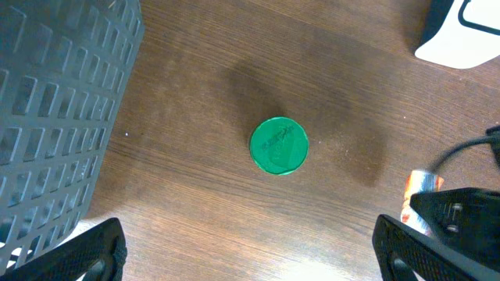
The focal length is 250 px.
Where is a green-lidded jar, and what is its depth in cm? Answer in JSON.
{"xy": [278, 140], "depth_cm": 28.6}
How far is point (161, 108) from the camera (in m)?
0.361
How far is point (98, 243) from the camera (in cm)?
8.1
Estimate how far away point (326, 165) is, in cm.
37.1
